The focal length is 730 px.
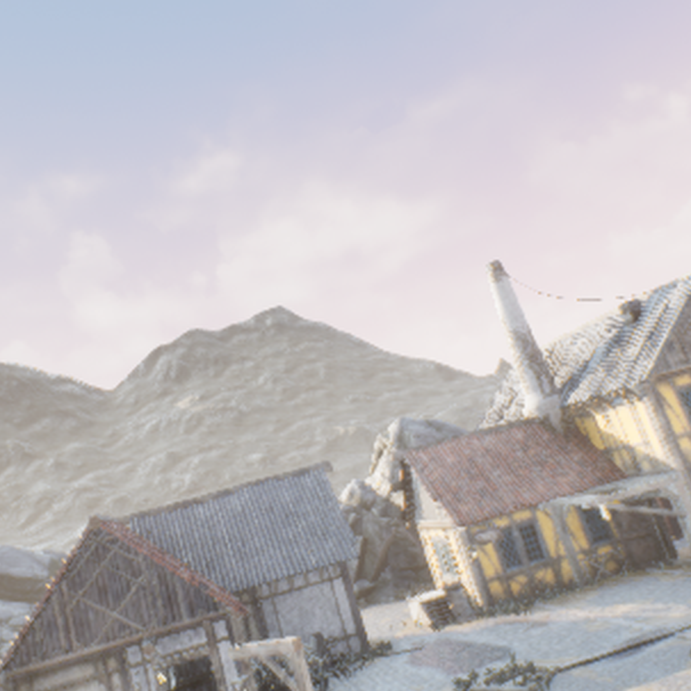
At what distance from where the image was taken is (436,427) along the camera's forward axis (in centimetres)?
3845

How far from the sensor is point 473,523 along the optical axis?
26.3m

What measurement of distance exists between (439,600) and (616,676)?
10001mm

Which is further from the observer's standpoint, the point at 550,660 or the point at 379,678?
the point at 379,678

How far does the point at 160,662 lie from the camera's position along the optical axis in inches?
696

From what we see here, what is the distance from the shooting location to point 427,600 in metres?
26.5

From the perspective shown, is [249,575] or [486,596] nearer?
[249,575]

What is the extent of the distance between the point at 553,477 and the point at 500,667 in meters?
9.96

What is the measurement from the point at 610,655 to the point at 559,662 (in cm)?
113

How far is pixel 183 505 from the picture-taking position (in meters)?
25.2

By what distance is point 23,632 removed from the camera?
16273 millimetres

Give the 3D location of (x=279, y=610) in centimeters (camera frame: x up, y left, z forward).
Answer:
(-845, 231, 2376)

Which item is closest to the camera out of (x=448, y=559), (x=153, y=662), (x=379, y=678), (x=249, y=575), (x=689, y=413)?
(x=153, y=662)

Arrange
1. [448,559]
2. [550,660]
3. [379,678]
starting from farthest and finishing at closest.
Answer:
[448,559] → [379,678] → [550,660]

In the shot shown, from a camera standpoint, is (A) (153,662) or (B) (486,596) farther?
(B) (486,596)

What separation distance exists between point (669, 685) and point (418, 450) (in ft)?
44.1

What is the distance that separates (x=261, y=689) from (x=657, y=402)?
15.4 metres

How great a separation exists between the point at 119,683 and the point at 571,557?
1577 cm

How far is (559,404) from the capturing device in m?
29.5

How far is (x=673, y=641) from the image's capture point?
1850cm

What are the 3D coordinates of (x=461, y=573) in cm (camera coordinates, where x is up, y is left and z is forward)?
(-787, -375, 2665)

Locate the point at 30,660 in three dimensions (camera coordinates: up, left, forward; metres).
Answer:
(-7.46, 7.52, 16.76)

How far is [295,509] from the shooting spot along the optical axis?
2522cm
